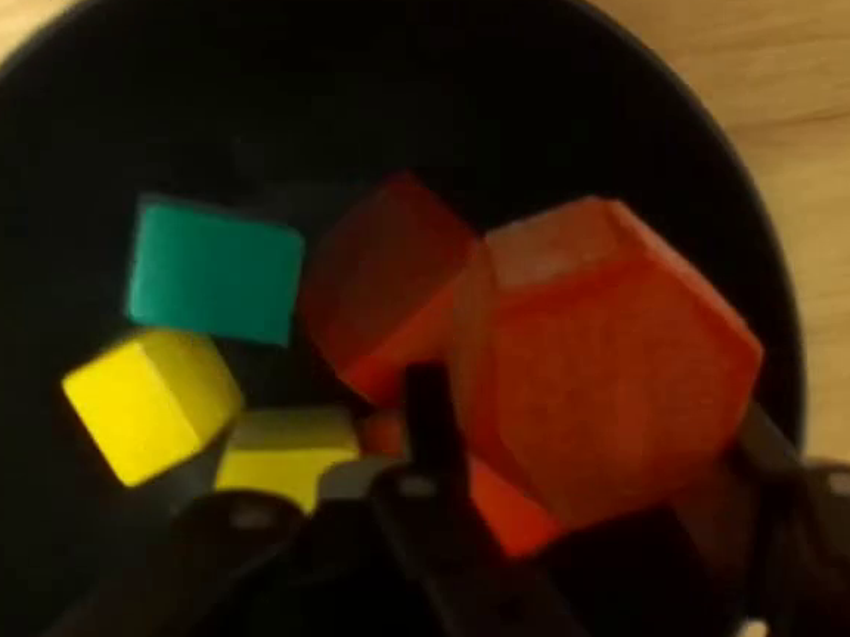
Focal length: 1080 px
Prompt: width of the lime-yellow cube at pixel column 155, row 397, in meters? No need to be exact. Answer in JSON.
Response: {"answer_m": 0.03}

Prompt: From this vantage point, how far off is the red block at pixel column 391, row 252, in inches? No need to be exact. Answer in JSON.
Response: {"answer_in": 9}

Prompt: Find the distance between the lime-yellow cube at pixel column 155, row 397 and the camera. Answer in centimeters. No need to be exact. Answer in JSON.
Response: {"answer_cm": 24}

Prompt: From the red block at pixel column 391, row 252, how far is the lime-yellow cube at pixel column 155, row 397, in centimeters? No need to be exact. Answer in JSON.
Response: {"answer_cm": 6}

